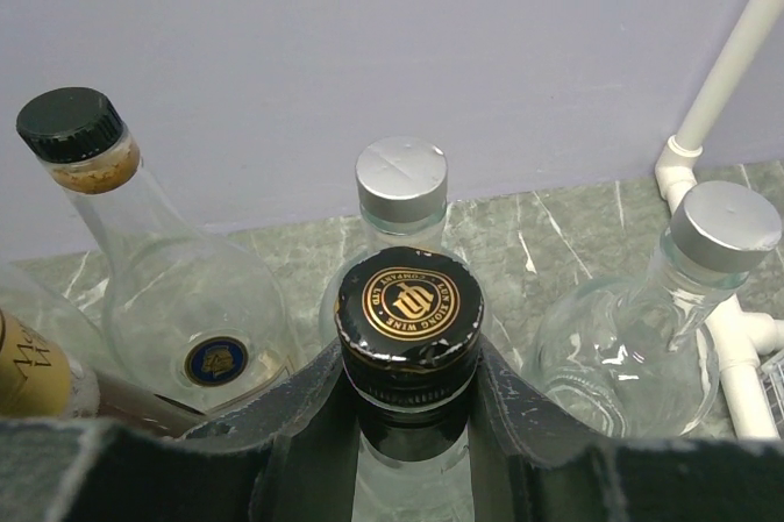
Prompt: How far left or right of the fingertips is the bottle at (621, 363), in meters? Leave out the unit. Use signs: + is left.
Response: -0.092

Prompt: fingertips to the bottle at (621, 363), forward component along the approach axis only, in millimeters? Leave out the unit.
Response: 41

